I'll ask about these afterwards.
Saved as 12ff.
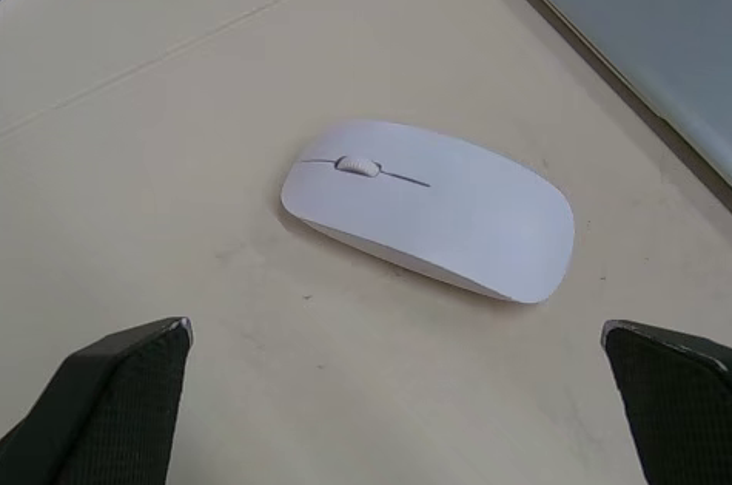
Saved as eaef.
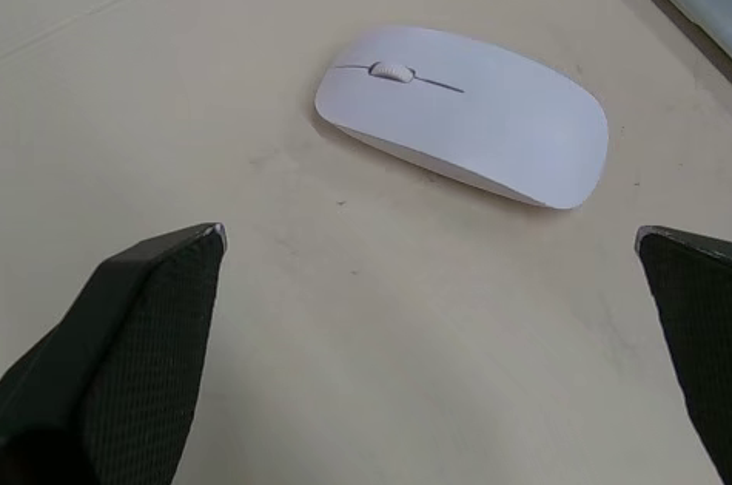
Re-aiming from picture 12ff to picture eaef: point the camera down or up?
down
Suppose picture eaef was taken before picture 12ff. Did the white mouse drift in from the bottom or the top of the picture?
the top
